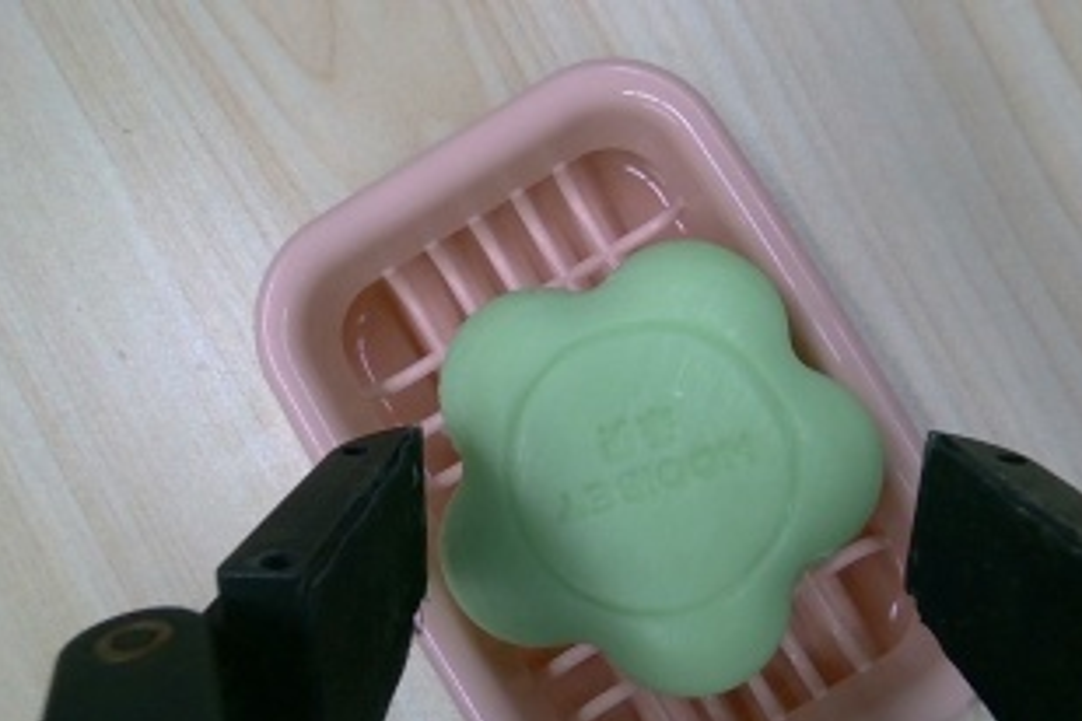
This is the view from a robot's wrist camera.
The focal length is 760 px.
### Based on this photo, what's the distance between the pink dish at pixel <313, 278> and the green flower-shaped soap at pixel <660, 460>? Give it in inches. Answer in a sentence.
The vector from the pink dish at pixel <313, 278> to the green flower-shaped soap at pixel <660, 460> has a length of 2.6 in.

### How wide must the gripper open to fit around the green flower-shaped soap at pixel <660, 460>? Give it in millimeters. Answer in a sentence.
The width across the green flower-shaped soap at pixel <660, 460> works out to 58 mm.

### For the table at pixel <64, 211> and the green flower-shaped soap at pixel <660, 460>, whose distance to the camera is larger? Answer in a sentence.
Between the table at pixel <64, 211> and the green flower-shaped soap at pixel <660, 460>, the greater distance from the camera belongs to the table.

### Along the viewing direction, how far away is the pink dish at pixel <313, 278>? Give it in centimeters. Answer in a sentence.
The pink dish at pixel <313, 278> appears at a camera distance of 12.3 cm.

